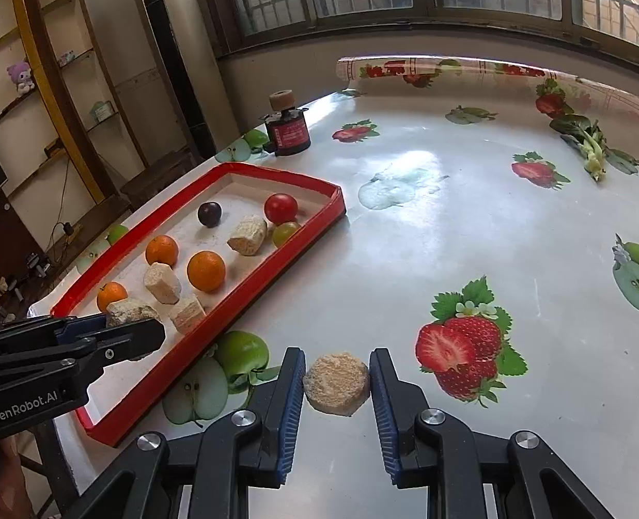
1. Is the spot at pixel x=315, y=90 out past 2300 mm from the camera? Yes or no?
no
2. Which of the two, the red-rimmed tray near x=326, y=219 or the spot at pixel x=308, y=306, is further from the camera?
the red-rimmed tray near x=326, y=219
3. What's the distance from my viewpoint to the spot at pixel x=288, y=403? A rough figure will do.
9 cm
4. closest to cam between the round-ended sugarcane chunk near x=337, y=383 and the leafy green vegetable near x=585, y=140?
the round-ended sugarcane chunk
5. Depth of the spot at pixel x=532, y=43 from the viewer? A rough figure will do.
79 cm
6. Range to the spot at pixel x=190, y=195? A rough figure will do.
38 cm
